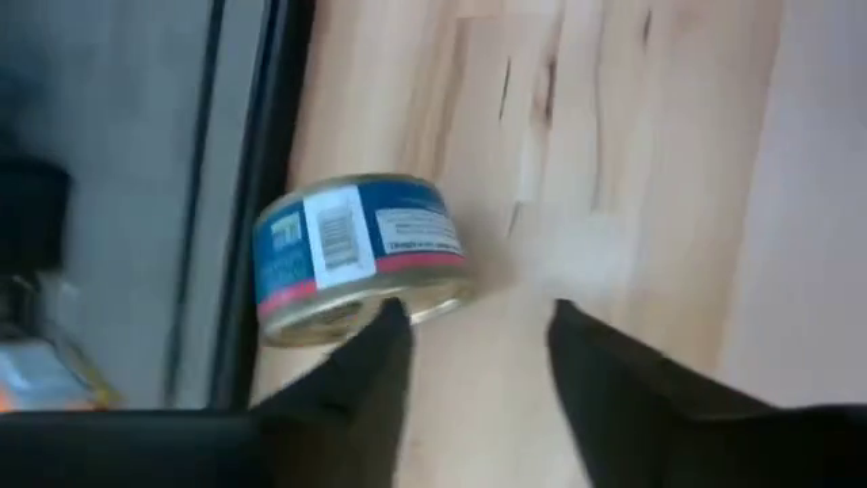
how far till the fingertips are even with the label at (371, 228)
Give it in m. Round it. 0.04
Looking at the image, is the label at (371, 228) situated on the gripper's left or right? left
